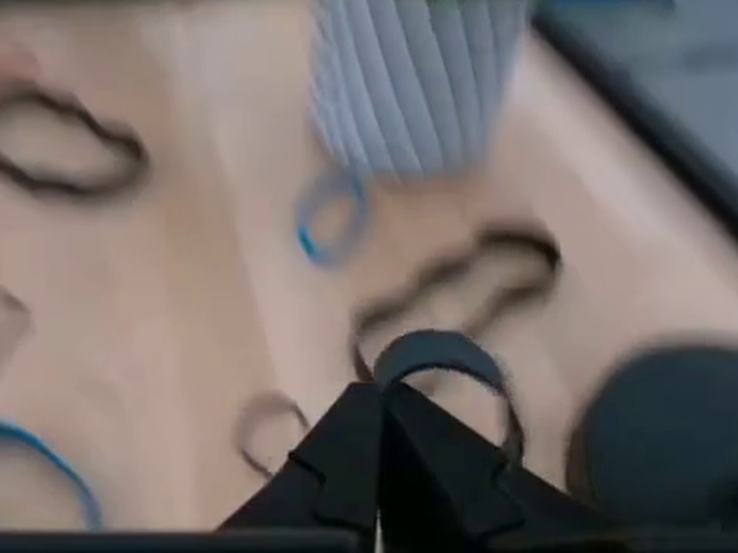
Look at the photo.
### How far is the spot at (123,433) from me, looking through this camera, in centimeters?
That's 27.3 cm.

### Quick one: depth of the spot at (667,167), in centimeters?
Somewhere near 44.4 cm.

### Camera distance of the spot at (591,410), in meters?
I'd say 0.278 m.

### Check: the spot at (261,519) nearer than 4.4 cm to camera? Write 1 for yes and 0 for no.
0

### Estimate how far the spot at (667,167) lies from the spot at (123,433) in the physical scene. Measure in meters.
Looks like 0.391 m.

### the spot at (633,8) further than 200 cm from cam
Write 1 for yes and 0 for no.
1

